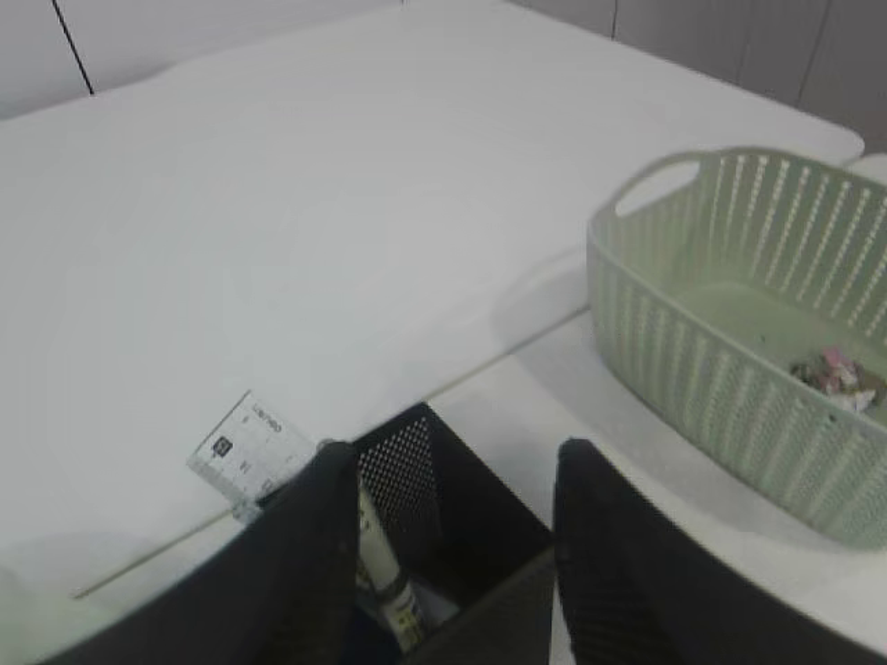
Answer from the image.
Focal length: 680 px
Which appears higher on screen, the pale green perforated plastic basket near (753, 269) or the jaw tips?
The pale green perforated plastic basket near (753, 269).
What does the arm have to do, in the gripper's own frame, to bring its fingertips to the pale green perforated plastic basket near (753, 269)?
Right 188 mm; down 57 mm; forward 309 mm.
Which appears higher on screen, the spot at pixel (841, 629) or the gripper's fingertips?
The gripper's fingertips.
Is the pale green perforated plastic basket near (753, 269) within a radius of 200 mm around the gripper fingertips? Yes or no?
No.
